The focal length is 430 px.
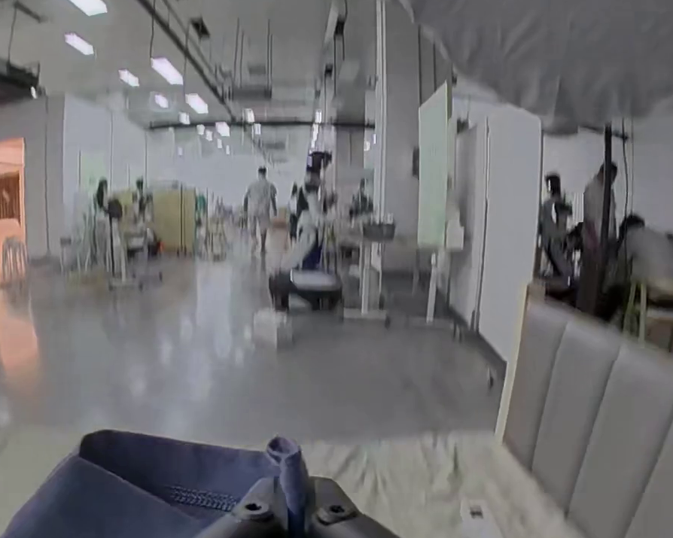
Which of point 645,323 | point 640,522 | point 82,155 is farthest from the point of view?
point 82,155

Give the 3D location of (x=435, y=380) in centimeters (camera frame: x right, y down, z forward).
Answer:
(62.6, 68.6, 256.8)

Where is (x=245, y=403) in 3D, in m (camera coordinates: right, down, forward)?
(-0.480, 0.718, 2.166)

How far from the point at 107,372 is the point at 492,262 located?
111.33 inches

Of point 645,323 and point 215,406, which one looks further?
point 645,323

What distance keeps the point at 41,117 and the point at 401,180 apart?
19.350ft

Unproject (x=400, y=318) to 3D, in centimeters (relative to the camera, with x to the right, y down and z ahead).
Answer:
(60.4, 46.3, 399.4)

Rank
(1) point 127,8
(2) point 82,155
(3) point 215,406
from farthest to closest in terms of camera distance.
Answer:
1. (2) point 82,155
2. (1) point 127,8
3. (3) point 215,406

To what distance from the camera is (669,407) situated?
0.478m

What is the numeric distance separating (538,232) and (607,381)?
6.248ft

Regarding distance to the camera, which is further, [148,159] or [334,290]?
[148,159]

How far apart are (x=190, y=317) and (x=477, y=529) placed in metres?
3.565

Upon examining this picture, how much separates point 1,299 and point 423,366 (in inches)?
189.09

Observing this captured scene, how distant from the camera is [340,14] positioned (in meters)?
6.257

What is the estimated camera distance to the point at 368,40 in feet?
21.642

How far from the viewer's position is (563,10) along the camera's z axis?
725 mm

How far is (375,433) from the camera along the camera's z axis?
1.904 meters

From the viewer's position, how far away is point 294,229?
168.27 inches

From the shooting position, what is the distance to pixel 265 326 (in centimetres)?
318.1

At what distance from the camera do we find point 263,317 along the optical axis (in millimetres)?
3198

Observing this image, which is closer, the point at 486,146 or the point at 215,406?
the point at 215,406

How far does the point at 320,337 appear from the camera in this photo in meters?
3.347

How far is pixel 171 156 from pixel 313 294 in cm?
466.9
